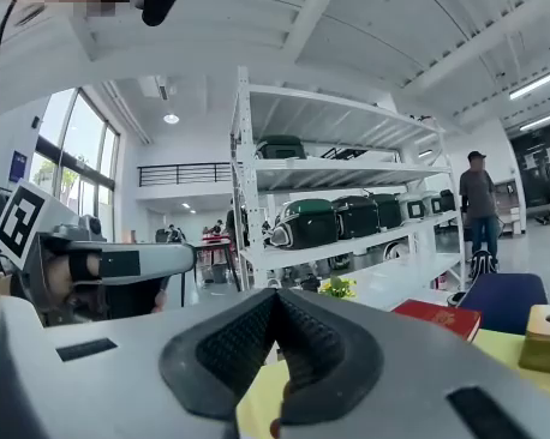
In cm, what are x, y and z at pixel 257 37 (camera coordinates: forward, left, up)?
(122.9, 17.0, 171.1)

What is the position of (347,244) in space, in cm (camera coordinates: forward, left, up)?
(86.2, -35.7, -12.5)

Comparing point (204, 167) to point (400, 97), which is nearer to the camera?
point (400, 97)

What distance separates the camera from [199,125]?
6096mm

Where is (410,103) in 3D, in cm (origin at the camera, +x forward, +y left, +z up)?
(202.5, -205.4, 170.0)

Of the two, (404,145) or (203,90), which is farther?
(203,90)

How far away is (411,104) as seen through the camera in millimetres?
2034

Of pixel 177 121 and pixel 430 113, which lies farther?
pixel 177 121

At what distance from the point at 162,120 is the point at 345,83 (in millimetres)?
6465

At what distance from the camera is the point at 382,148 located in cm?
179.2

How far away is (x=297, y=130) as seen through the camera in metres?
1.285

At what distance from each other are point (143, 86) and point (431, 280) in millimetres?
6624

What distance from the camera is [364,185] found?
5.509ft

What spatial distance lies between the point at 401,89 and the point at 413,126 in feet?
4.907

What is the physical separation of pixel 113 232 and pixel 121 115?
12.419ft

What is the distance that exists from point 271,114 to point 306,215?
0.678 metres

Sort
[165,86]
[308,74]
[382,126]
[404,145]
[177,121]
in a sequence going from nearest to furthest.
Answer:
[382,126]
[308,74]
[404,145]
[165,86]
[177,121]

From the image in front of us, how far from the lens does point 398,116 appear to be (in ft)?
3.631

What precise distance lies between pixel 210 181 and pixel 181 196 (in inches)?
49.25

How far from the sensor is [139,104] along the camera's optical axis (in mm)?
4260

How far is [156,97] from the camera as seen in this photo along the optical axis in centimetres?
414.3

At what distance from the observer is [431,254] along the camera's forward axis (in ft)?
5.168

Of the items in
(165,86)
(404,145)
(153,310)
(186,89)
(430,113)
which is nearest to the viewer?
(153,310)
